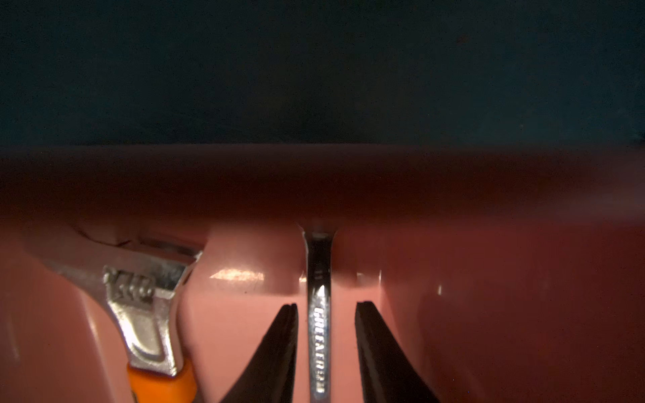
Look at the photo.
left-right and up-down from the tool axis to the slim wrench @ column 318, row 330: left: 0.6 centimetres / down: 1.1 centimetres
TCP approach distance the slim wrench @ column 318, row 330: 0.6 centimetres
